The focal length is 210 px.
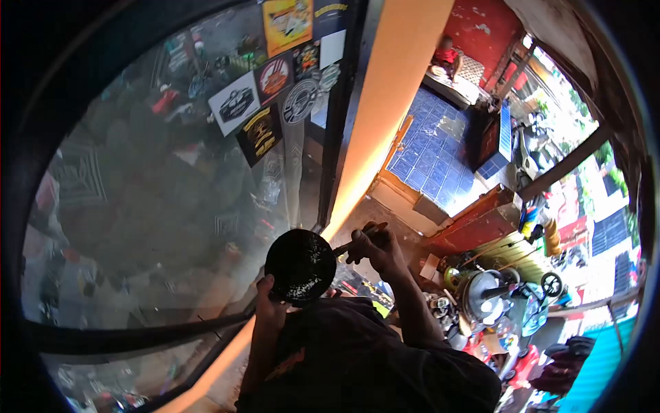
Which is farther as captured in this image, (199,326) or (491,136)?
(491,136)

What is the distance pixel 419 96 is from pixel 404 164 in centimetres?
159.1

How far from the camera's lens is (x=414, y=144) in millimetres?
2270

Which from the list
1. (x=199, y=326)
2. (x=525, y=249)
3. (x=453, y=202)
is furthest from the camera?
(x=453, y=202)

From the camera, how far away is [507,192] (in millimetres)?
975

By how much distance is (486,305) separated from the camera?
108.8 cm

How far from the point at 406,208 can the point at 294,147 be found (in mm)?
1508

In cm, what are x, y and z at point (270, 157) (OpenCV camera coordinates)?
(-14.1, -12.3, 47.9)

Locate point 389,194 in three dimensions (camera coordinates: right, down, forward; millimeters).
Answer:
(515, -132, 1783)

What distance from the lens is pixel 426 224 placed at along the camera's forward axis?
5.664 feet

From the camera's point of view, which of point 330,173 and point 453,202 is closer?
point 330,173

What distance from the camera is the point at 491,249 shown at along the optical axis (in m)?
1.302

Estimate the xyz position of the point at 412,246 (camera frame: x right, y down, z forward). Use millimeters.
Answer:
(781, 345, 1883)

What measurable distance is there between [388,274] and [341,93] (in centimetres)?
35.3

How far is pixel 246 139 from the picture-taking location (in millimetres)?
251

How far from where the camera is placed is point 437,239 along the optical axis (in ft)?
5.463

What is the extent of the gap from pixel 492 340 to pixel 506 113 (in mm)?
3028

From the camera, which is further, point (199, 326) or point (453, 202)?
point (453, 202)

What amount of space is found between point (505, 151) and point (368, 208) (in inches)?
72.25

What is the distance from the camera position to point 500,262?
1350mm

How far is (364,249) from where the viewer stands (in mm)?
365

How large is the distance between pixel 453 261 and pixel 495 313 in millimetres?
624

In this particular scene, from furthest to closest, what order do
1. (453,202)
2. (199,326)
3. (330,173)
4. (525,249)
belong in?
(453,202) → (525,249) → (330,173) → (199,326)
